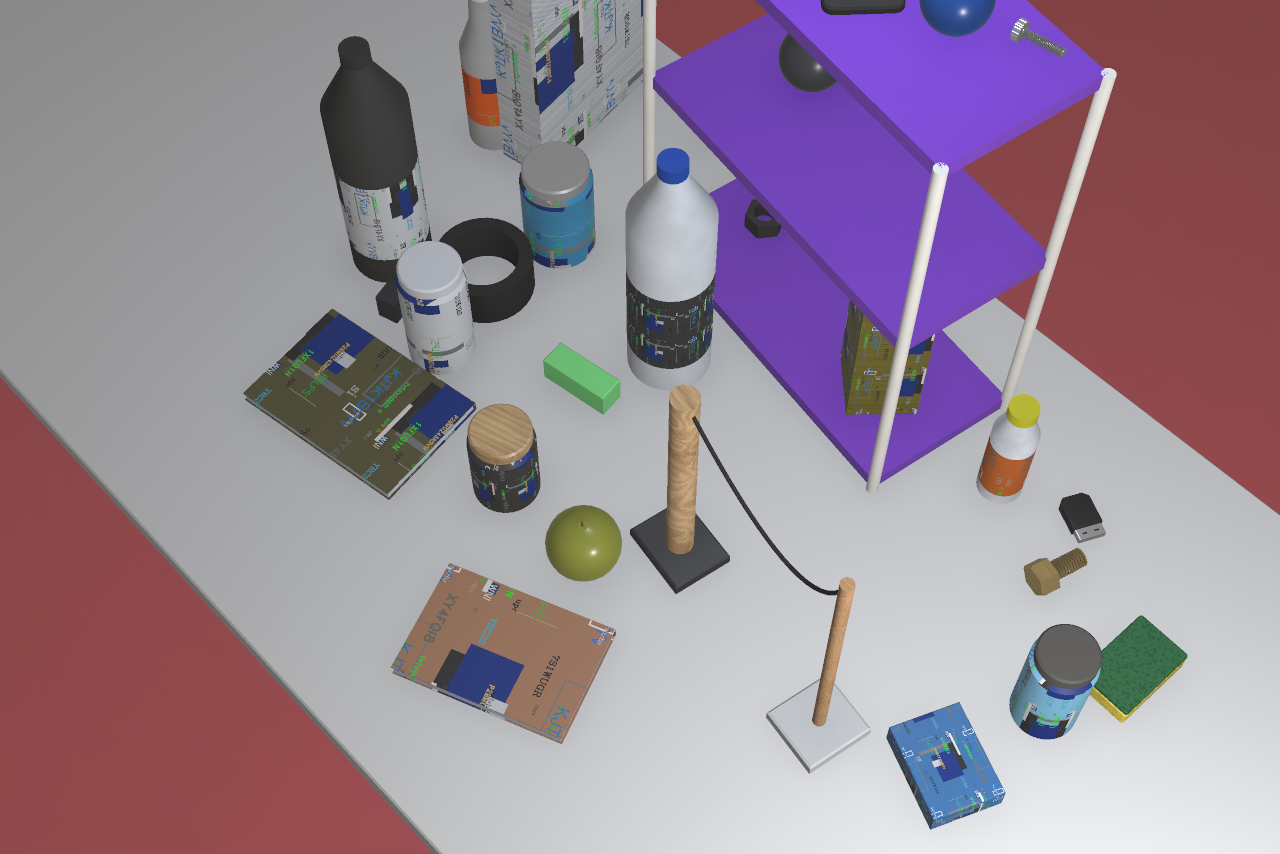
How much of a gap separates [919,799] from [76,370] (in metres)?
0.966

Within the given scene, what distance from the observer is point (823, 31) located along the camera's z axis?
1.453m

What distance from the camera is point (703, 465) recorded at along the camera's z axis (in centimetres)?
180.3

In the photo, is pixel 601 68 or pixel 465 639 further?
pixel 601 68

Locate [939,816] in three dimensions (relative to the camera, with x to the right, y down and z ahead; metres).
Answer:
(0.265, 0.345, 1.578)

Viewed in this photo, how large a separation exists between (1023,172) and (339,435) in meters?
1.562

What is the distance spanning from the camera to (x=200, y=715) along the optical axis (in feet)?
8.061

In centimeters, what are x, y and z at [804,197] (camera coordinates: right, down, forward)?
(15.4, -21.4, 166.5)

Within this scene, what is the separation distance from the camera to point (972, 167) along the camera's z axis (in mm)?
2980

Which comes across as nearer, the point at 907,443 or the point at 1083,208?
the point at 907,443

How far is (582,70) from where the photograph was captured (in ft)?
6.376

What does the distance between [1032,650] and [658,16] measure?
6.135 ft

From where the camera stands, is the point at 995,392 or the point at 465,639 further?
the point at 995,392

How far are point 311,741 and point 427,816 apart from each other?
34.35 inches

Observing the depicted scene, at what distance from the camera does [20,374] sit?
186.4cm

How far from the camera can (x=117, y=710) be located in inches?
96.89

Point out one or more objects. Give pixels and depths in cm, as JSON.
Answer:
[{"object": "bolt", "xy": [1035, 38], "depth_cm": 143.2}, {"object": "jar", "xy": [503, 458], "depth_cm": 168.5}]

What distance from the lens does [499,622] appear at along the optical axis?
1.694m
